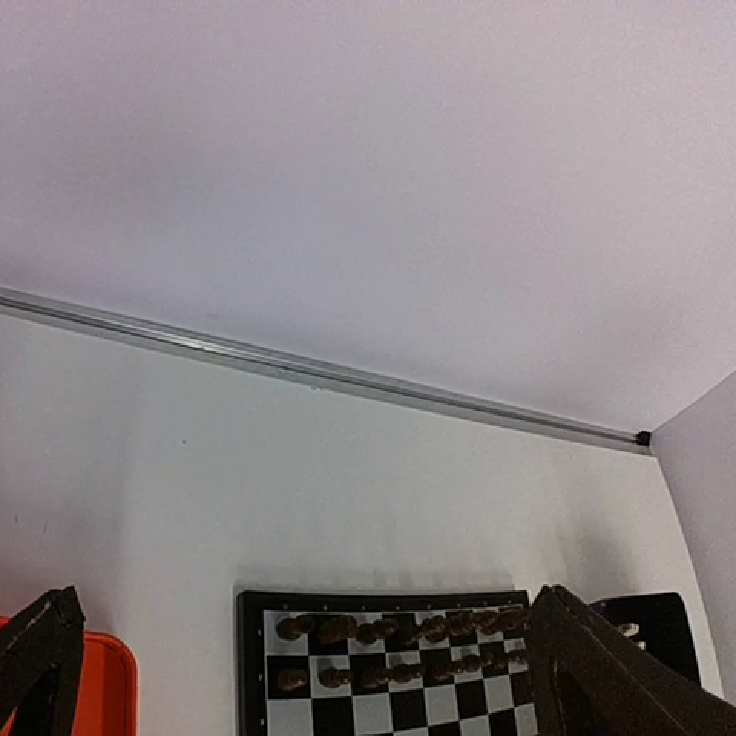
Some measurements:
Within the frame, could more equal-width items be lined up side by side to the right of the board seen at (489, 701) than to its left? no
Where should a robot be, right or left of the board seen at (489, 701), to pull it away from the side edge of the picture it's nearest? left
